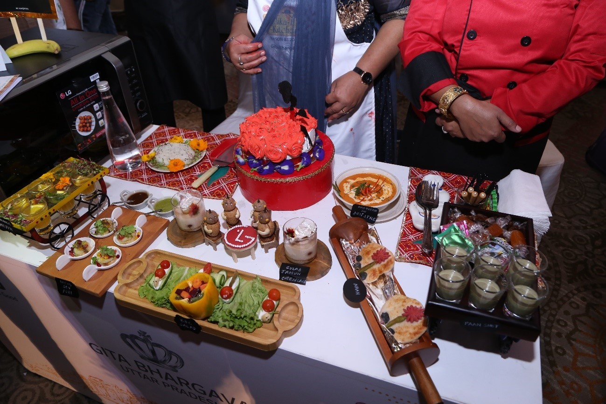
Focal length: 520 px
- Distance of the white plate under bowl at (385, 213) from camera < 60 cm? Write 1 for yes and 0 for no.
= 0
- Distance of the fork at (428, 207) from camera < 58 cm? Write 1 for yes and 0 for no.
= 0
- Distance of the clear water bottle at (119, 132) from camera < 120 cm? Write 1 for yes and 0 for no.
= 0
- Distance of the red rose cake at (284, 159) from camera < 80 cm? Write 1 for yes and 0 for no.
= 0
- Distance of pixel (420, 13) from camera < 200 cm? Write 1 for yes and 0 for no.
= 1
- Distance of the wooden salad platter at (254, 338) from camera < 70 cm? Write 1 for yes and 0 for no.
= 0
